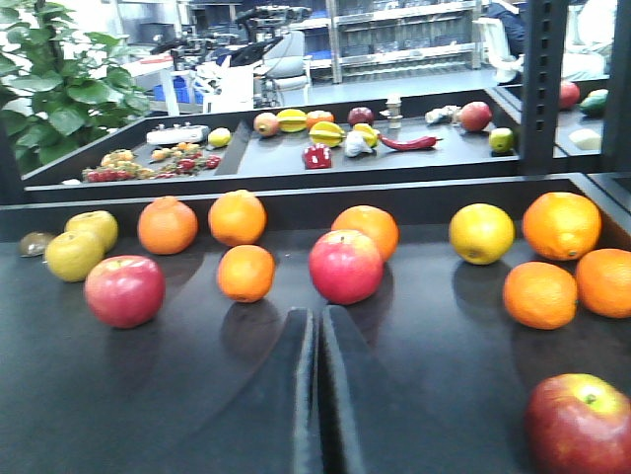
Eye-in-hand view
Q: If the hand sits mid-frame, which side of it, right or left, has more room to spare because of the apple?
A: right
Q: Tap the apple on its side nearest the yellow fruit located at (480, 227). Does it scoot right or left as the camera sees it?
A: left
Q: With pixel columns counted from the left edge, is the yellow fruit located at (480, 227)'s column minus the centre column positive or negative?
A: positive
